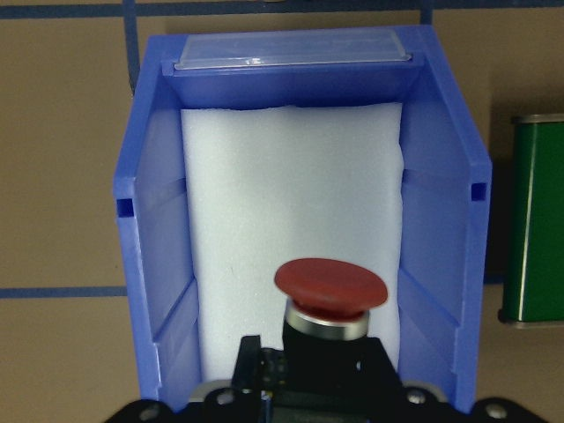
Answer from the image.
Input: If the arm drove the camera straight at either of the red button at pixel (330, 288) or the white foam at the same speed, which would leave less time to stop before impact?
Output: the red button
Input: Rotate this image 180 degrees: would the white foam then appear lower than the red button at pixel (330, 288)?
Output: yes
